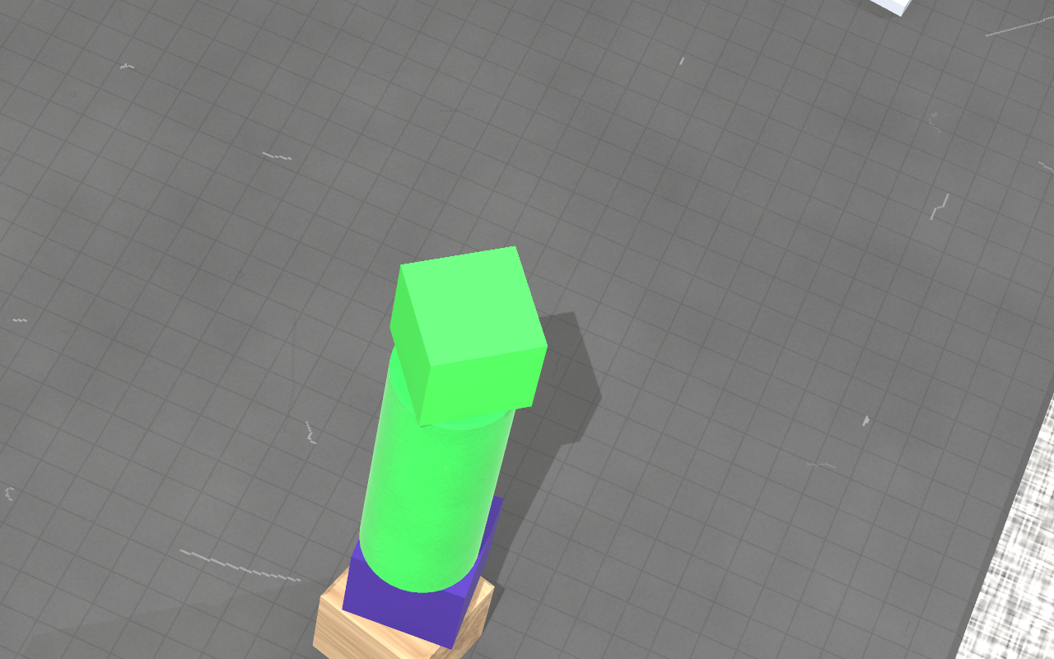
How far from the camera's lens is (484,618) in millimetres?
730

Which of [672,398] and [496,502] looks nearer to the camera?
[496,502]

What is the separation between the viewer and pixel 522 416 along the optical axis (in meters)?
0.78

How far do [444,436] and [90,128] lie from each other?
23.4 cm

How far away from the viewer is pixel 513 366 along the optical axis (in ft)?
1.96

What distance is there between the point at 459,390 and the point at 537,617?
16.0cm

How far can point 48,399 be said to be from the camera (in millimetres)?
761

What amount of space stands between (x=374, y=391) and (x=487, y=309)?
0.18m

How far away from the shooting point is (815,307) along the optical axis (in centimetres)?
80.9

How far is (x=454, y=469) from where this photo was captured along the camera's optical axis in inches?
24.67

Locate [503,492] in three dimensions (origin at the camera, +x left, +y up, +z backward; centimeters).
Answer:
(0.6, -4.3, -76.5)

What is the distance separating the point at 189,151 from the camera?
0.81 meters

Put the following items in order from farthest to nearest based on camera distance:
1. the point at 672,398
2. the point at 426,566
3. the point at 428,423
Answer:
the point at 672,398 → the point at 426,566 → the point at 428,423

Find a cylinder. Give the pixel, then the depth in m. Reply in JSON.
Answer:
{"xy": [428, 491], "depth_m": 0.636}

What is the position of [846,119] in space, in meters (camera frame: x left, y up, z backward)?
(-0.094, 0.062, -0.845)

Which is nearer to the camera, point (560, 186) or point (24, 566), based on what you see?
point (24, 566)

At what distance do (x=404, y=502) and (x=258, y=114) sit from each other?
0.21 m

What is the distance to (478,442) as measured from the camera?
0.62 meters
